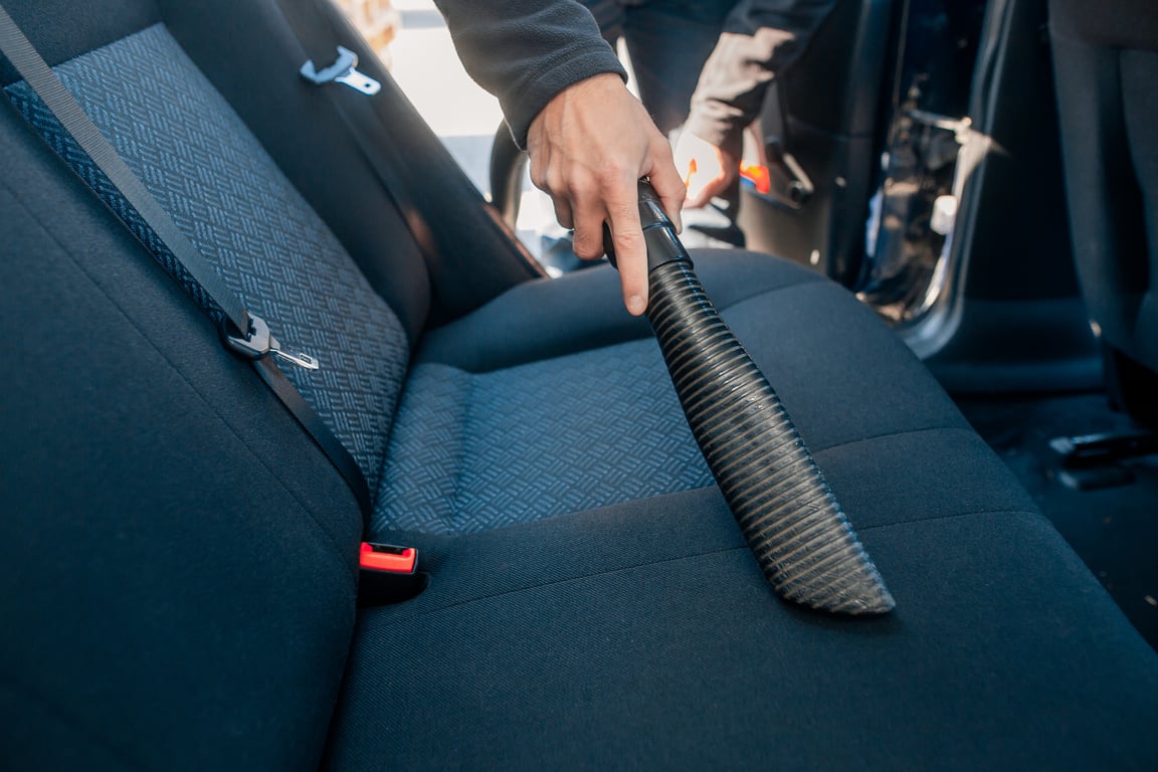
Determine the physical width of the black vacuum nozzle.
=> 6.0 cm wide.
